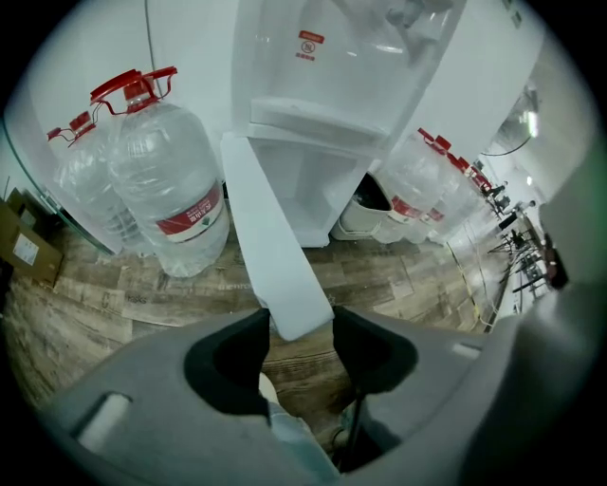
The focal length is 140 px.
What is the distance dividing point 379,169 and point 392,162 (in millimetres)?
78

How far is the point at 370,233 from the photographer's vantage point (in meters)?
0.562

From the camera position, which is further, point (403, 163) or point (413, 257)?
point (413, 257)

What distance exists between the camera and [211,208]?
0.337m

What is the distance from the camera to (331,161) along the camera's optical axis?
0.372 metres

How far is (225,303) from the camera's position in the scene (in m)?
0.401

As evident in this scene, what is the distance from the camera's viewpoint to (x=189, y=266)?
0.405m

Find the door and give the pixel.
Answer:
(270,248)

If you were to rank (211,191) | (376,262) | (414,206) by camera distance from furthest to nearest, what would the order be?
(376,262) > (414,206) > (211,191)

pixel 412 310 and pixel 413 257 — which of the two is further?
pixel 413 257

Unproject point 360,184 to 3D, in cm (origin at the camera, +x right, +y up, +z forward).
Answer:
(25.2, 24.5, 58.1)

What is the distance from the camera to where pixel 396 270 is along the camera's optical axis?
610 millimetres

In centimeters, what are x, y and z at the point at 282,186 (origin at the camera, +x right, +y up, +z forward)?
(-8.1, 20.7, 52.7)

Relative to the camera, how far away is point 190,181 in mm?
239

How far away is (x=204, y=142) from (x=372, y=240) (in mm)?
738

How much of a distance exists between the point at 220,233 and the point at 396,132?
0.531 metres

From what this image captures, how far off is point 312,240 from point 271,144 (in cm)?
36.3

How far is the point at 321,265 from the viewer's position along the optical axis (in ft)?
1.794
